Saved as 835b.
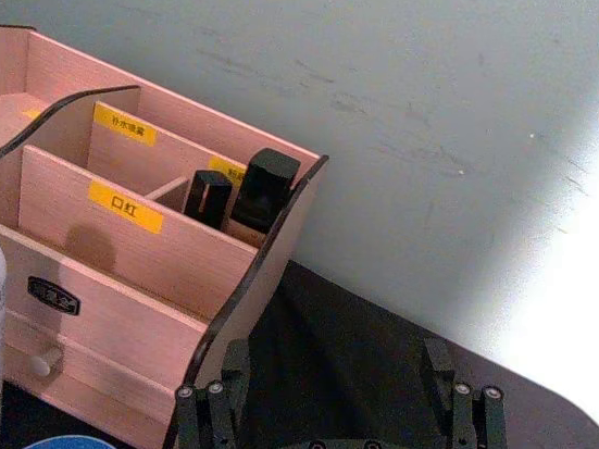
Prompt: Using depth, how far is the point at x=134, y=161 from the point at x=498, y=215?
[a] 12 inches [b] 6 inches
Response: a

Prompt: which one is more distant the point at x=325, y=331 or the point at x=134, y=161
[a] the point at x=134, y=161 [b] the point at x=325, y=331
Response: b

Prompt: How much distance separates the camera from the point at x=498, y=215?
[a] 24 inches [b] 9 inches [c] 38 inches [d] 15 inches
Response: d

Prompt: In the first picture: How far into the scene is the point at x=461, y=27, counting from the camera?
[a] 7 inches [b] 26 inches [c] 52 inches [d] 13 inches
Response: d

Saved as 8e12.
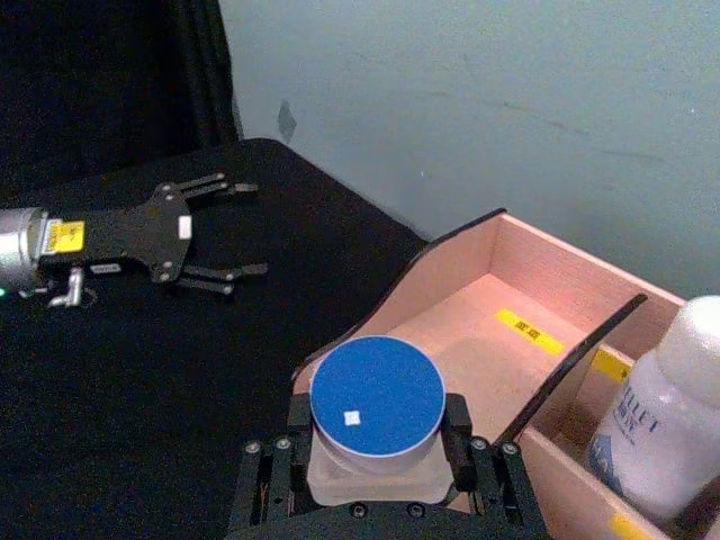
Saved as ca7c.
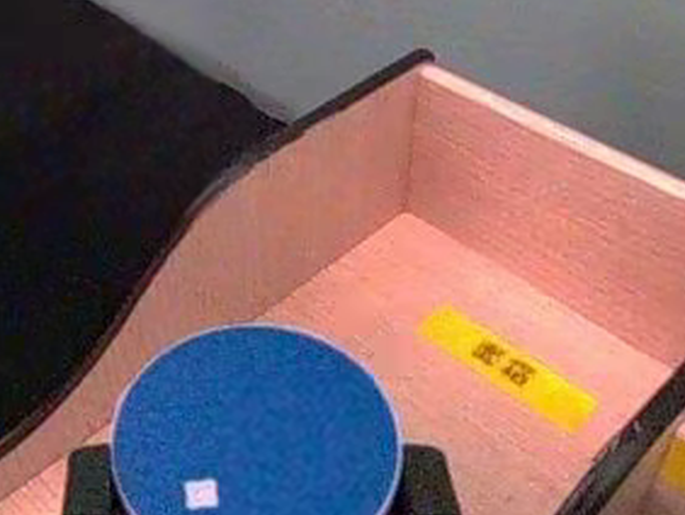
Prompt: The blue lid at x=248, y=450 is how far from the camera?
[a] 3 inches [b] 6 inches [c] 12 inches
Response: b

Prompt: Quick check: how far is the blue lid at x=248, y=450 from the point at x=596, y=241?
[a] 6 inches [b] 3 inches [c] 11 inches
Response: a

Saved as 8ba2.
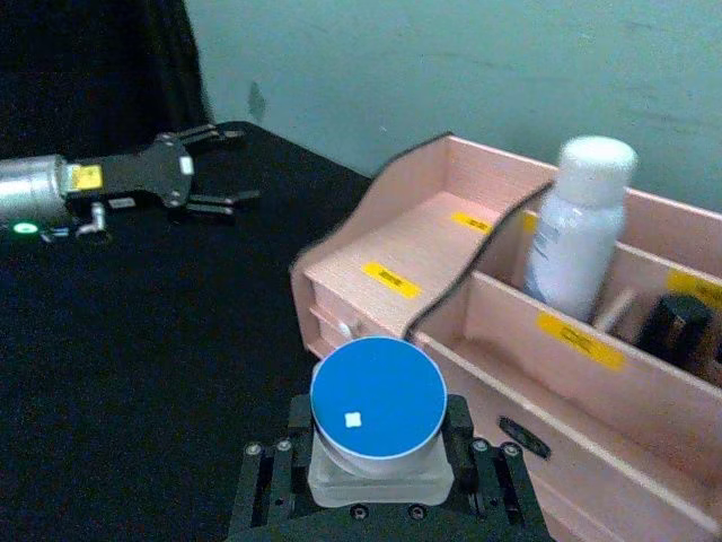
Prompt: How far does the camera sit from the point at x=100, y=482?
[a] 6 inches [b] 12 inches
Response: b

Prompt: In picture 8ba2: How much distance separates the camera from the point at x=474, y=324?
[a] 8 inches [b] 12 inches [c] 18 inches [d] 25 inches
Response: b

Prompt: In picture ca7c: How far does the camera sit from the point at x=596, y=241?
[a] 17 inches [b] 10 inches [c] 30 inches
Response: b

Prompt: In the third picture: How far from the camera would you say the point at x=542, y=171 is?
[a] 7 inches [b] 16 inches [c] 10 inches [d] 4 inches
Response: c

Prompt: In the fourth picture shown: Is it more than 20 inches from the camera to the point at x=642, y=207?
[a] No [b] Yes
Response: a

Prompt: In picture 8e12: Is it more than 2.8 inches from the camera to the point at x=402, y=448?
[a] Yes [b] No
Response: a

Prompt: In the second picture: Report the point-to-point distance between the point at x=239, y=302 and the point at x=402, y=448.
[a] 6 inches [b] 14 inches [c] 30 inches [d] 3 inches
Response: b

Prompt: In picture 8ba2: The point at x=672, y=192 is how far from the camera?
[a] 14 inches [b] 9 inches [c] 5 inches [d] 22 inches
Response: a

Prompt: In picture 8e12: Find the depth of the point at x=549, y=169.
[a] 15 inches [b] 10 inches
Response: a

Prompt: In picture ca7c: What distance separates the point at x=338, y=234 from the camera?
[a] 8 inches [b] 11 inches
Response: b

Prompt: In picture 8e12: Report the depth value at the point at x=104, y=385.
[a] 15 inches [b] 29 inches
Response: a

